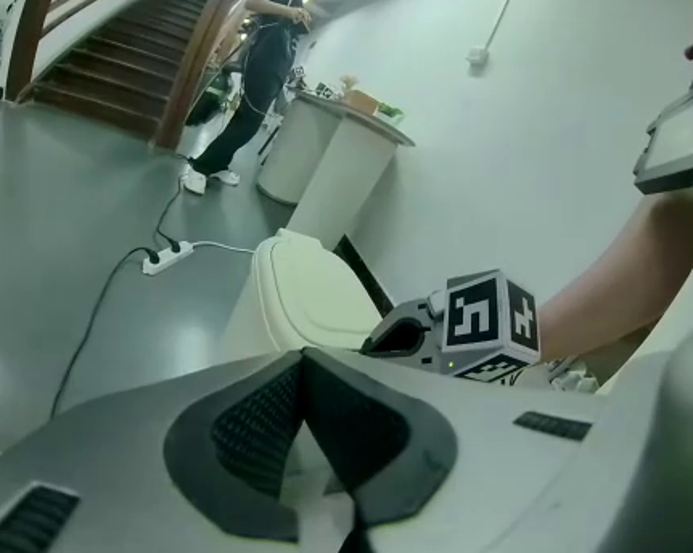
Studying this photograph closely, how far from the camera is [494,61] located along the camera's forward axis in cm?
83.7

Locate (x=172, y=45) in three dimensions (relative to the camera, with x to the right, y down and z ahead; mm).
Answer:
(-1736, -2311, 1365)

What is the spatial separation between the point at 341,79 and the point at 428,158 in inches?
37.19

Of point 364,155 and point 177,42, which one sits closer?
point 364,155

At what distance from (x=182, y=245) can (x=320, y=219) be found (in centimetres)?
65.2

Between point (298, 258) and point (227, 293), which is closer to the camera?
point (298, 258)

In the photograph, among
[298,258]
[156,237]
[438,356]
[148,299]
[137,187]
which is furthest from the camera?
[137,187]

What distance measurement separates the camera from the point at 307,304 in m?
0.358

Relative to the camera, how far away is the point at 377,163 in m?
1.056

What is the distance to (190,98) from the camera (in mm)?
1166

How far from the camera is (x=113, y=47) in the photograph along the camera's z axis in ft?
3.142

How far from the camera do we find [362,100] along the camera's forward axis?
37.24 inches

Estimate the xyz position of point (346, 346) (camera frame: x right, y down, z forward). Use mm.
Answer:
(1, 95, 334)

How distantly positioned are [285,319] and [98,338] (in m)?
0.556

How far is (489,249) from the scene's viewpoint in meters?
0.921

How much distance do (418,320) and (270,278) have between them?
0.221 metres

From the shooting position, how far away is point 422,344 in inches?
10.93
